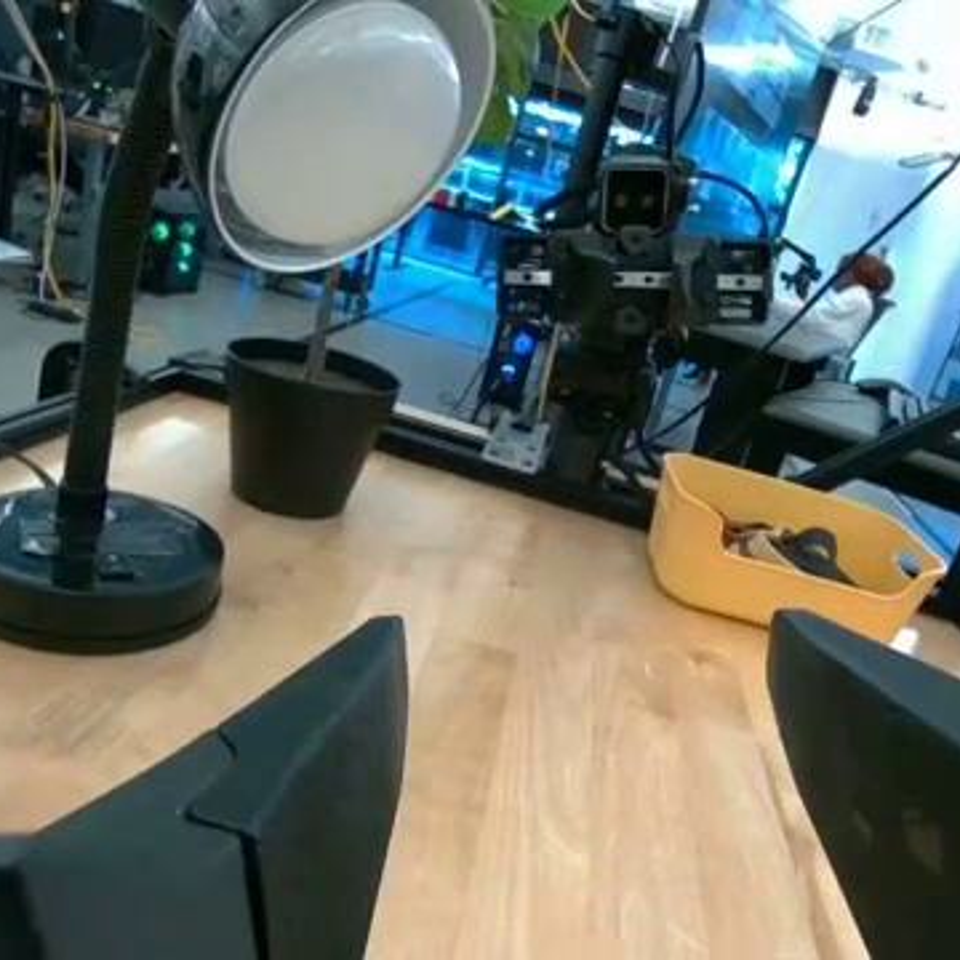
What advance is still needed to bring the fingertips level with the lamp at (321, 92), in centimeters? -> 22 centimetres.
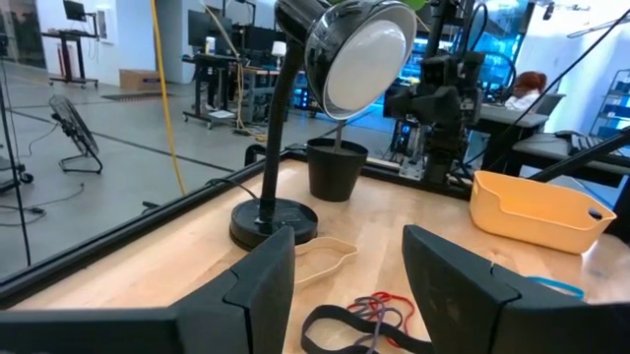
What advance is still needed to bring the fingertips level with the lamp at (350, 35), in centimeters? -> 21 centimetres.
